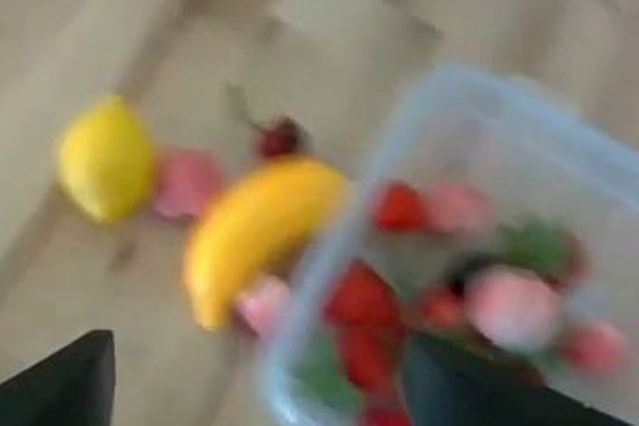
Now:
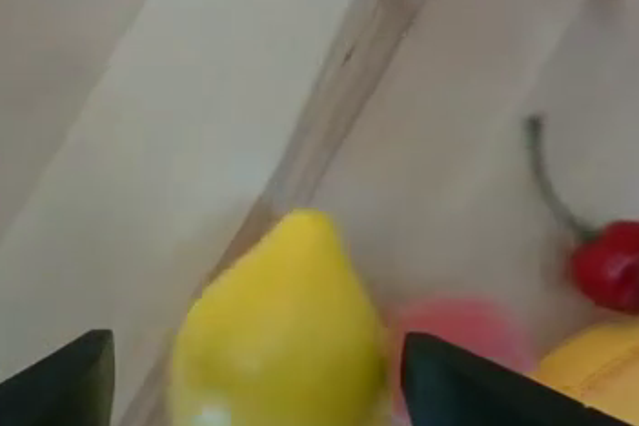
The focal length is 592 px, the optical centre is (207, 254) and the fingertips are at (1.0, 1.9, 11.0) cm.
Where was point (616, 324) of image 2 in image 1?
[281, 167]
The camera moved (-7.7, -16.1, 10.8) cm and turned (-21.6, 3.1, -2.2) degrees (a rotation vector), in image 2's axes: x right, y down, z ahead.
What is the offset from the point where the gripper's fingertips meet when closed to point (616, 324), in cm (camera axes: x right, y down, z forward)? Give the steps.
Same point in image 1: (281, 167)
Lens distortion: small
Without the rotation = (281, 167) rotated by (21.6, -3.1, 2.2) degrees = (265, -83)
Disparity in y = -83 - 324 = -407 px
Pixels from centre = -83 - 254 = -337 px
Depth = (focal length * move down - pixels from centre * move ahead) / disparity = (592 * (-16.1) - (-337) * 10.8) / (-407) = (-9531.2 - (-3639.6)) / (-407) = -5891.6 / (-407) = 14.5 cm
Right of the camera: about 10.2 cm
Down from the camera: about 1.8 cm
Offset = (right, down, depth) - fingertips = (10.2, 1.8, 14.5) - (1.0, 1.9, 11.0) = (9.2, -0.1, 3.5) cm
If I closed now, would that point be between the fingertips? no
